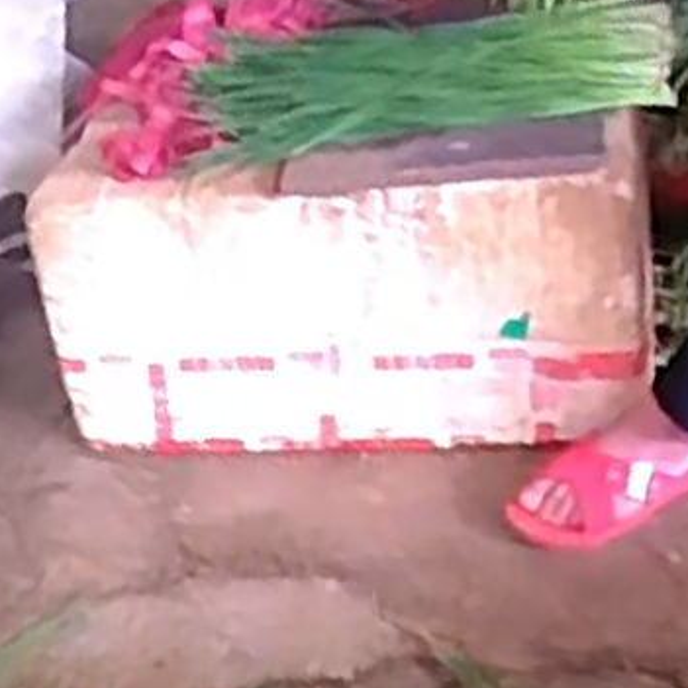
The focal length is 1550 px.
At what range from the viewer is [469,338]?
1.474 m

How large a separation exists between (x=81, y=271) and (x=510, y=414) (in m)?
0.439

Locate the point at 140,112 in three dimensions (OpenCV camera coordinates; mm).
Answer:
(-199, -225, 1498)

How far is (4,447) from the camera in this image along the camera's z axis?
1.661 meters

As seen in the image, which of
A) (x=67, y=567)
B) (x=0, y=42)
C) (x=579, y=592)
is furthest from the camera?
(x=0, y=42)

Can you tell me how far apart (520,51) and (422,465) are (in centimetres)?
42.1

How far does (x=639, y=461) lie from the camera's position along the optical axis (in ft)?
4.589

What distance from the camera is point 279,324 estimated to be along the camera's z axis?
1.496m

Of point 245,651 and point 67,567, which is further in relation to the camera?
point 67,567

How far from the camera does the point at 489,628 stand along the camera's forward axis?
134.2 centimetres

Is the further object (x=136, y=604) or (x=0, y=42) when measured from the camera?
(x=0, y=42)

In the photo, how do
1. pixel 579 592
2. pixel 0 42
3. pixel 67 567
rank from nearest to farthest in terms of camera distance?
pixel 579 592 → pixel 67 567 → pixel 0 42

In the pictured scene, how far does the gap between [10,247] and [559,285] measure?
0.539m

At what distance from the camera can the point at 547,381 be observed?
4.897ft

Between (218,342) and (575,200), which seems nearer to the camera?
(575,200)

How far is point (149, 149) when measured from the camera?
4.781ft

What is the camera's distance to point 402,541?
1454 millimetres

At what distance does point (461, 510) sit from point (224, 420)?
0.890 feet

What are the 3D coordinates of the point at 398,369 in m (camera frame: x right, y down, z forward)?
(0.053, 0.024, 1.510)

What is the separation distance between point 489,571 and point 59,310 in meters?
0.482

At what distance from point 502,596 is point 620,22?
0.513 metres

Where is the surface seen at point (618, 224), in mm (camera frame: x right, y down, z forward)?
(245, -107, 1387)

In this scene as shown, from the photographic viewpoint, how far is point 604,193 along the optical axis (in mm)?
1368
